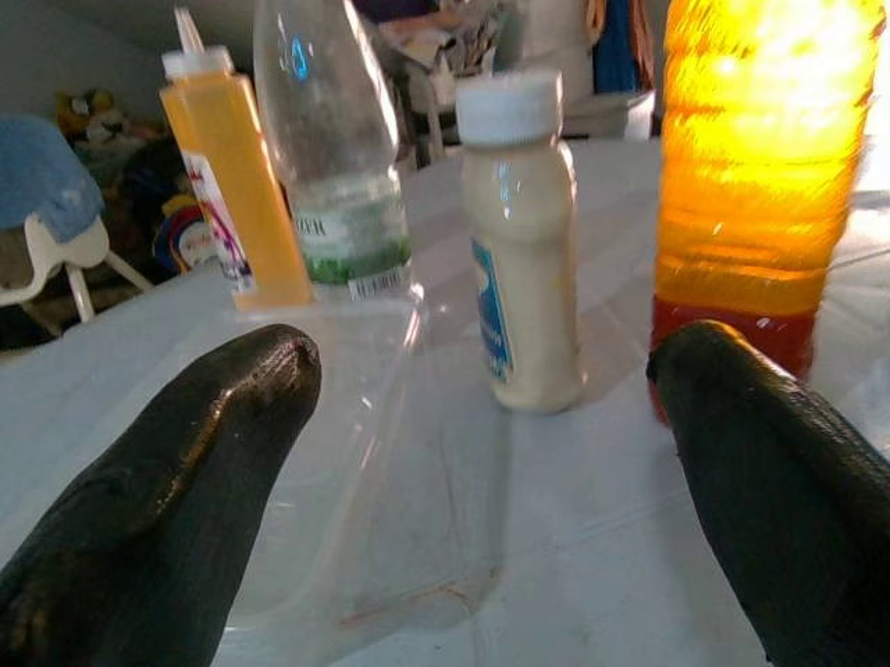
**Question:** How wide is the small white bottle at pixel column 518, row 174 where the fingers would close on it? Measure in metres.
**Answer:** Approx. 0.040 metres

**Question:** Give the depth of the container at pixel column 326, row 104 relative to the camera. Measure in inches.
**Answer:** Approx. 10.3 inches

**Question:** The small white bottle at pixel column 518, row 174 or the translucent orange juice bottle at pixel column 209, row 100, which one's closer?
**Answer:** The small white bottle

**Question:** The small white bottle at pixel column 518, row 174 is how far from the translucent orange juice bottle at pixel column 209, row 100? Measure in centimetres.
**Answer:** Approx. 21.7 centimetres

